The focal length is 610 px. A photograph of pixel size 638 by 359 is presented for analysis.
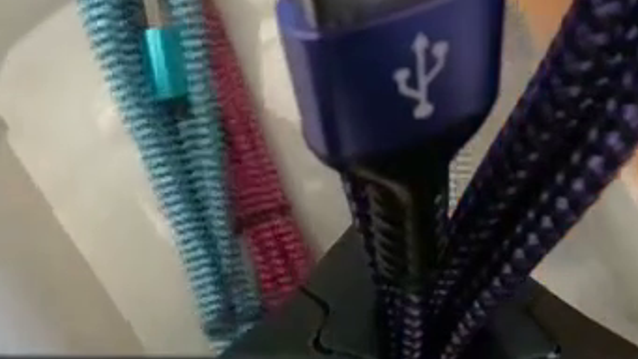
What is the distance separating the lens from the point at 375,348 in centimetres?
6.4

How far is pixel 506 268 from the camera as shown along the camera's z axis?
0.208 ft

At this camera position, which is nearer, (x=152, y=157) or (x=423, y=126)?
(x=423, y=126)

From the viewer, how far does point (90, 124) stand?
0.168 m

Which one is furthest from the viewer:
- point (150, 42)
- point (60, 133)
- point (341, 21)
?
point (60, 133)

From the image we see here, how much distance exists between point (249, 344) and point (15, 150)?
0.130m

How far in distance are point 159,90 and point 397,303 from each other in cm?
9.9

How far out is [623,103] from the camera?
5.0cm

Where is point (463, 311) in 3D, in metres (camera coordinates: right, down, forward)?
(0.016, 0.015, 0.069)

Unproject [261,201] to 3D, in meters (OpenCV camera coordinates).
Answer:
(-0.015, 0.005, 0.156)

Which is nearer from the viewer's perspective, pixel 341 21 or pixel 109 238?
pixel 341 21

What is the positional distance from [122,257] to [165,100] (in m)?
0.049

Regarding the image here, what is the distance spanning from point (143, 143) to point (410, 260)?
10.1 cm

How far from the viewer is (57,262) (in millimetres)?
162

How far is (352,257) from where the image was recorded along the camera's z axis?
0.086 meters

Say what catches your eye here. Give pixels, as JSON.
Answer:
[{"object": "purple braided usb cable", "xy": [543, 128]}, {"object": "teal coiled cable", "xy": [167, 128]}]

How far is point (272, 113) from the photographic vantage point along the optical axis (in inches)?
6.33

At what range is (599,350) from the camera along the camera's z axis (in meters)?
0.061
